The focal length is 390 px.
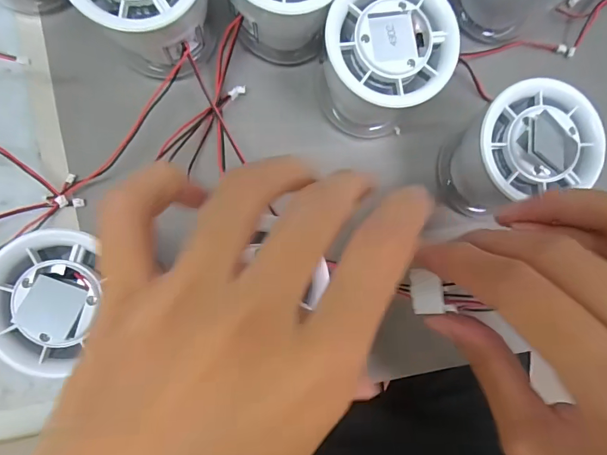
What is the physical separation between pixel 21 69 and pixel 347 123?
170mm

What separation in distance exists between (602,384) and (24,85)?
272 millimetres

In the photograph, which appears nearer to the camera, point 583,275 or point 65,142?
point 583,275

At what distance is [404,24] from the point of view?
17.3cm

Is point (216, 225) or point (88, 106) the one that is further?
point (88, 106)

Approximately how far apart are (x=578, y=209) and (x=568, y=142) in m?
0.058

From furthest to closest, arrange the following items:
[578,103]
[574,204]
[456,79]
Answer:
1. [456,79]
2. [578,103]
3. [574,204]

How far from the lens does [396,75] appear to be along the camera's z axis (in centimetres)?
17.2

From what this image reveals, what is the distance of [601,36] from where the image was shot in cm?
24.3

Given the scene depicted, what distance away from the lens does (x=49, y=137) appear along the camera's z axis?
208mm

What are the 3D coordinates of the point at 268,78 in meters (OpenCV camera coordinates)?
(-0.018, -0.080, 0.220)

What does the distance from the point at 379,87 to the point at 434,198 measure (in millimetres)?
72

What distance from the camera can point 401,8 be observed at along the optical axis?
172mm

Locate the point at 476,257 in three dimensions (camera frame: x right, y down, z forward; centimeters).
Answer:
(6.1, 1.1, 13.6)

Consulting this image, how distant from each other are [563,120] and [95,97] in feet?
0.755

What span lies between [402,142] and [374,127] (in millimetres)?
18

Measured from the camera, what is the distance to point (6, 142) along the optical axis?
0.207m

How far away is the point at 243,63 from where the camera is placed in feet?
0.715

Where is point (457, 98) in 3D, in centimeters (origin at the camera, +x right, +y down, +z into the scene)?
(9.0, -7.4, 23.0)

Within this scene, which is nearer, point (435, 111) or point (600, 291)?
point (600, 291)

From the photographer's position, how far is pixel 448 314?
158 millimetres

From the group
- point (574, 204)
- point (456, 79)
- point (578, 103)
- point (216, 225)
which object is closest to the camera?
point (216, 225)

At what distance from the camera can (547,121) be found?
0.172 m
